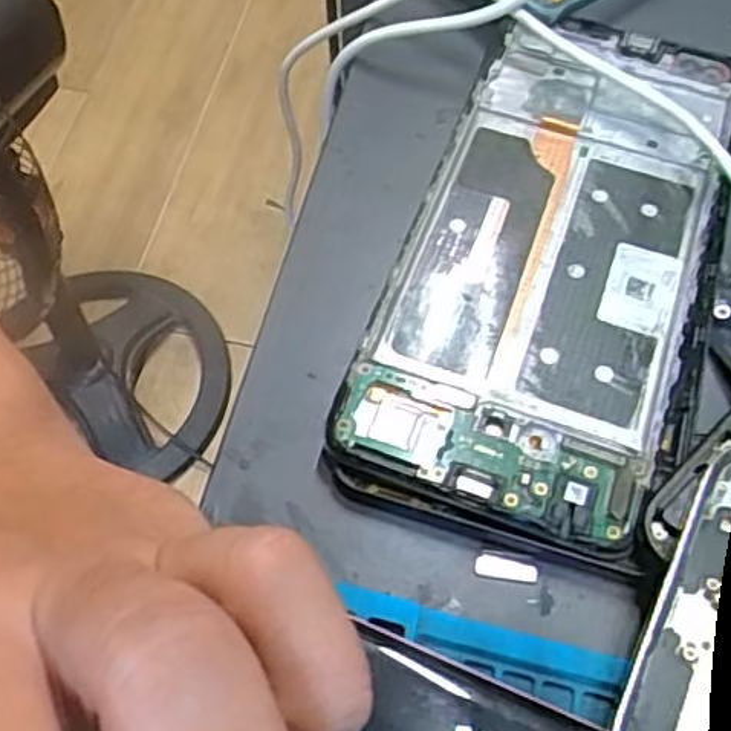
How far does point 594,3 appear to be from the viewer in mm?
262

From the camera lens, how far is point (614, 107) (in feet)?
0.81

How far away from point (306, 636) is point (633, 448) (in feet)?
0.32

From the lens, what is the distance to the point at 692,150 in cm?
23.9

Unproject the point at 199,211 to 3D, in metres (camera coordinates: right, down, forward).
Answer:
(-0.231, -0.214, 1.221)

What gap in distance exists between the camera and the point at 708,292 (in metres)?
0.22

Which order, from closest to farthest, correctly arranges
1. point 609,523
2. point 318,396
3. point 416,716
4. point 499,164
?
point 416,716
point 609,523
point 318,396
point 499,164

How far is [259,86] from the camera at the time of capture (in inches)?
50.47

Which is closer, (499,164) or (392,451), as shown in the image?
(392,451)

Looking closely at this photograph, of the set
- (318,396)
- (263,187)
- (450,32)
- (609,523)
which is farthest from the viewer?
(263,187)

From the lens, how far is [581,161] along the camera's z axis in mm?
237

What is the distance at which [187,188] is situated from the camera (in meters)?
1.25

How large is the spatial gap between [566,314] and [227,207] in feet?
3.44

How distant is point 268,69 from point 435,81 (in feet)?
3.57

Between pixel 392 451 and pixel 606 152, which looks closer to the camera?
pixel 392 451

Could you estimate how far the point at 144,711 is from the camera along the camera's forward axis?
0.10m

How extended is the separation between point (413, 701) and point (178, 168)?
1.20 meters

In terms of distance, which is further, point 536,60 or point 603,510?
point 536,60

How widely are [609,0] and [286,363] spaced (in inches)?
5.96

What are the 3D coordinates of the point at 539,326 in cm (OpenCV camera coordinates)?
(4.1, -0.9, 21.1)

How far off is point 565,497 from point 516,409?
23 mm

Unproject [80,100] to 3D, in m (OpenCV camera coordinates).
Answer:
(-0.426, -0.396, 1.296)

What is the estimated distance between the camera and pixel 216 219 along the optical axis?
1.21 metres
